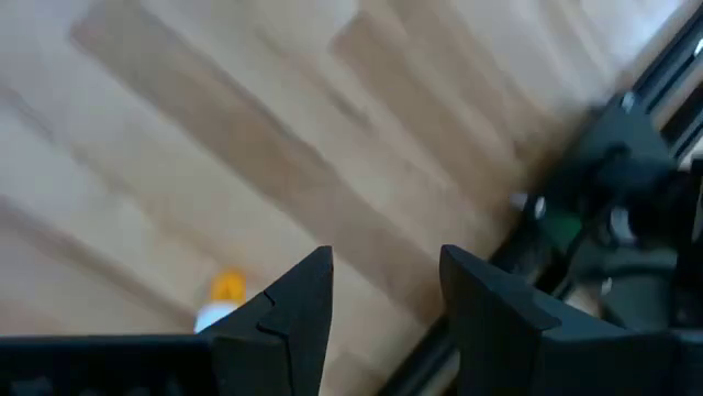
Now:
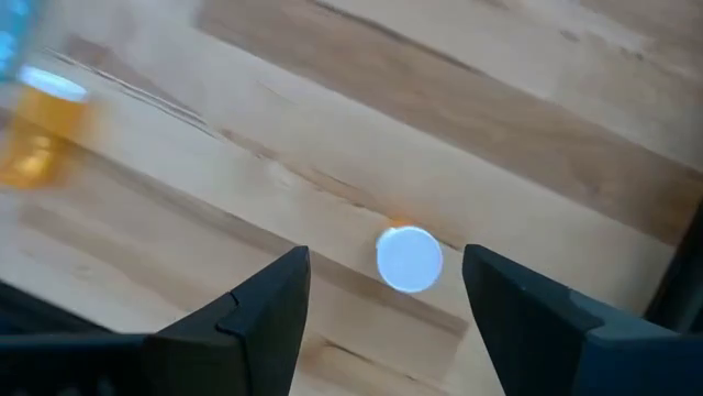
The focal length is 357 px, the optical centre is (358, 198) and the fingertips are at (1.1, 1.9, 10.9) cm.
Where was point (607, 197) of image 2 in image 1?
[397, 287]
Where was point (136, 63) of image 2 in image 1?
out of view
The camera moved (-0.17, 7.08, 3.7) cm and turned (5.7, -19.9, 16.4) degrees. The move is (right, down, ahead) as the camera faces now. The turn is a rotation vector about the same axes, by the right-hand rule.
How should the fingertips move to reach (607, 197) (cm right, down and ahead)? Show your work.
Match in image 1: (397, 287)
Lens distortion: small
Corrected for the turn = (397, 287) rotated by (-5.7, 19.9, -16.4) degrees = (569, 303)
Parallax in y = 303 - 197 = 106 px
Pixels from centre = 303 - 198 = 105 px
Depth = (focal length · move down - pixels from centre · move ahead) / parallax = (357 · 7.08 - 105 · 3.7) / 106 = (2527.56 - 388.5) / 106 = 2139.06 / 106 = 20.2 cm
Right of the camera ≈ 14.3 cm
Down from the camera ≈ 0.0 cm
Offset = (right, down, depth) - fingertips = (14.3, 0.0, 20.2) - (1.1, 1.9, 10.9) = (13.2, -1.9, 9.3) cm
Is that point where the fingertips would close? no
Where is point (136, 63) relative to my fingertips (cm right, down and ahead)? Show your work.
Match in image 1: out of view, so can't triangulate
Depth by eye ≈ 20.2 cm
Right of the camera ≈ -12.7 cm
Down from the camera ≈ -7.7 cm
Offset = (right, down, depth) - fingertips = (-12.7, -7.7, 20.2) - (1.1, 1.9, 10.9) = (-13.8, -9.6, 9.3) cm
Is that point where the fingertips would close? no
